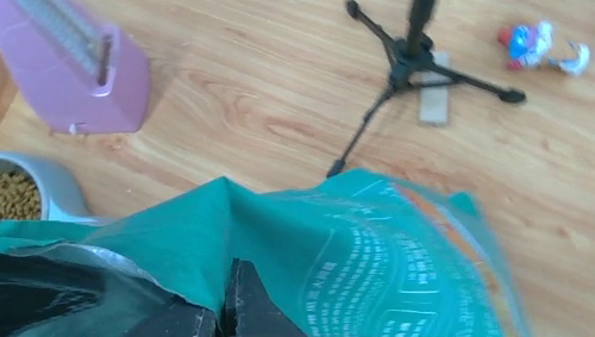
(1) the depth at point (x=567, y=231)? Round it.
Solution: That's 0.47 m.
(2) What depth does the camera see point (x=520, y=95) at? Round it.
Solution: Around 0.50 m.
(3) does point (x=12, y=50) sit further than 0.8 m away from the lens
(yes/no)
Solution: no
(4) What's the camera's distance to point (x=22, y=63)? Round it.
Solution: Looks like 0.43 m.
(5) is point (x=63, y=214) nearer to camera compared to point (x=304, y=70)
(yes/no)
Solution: yes
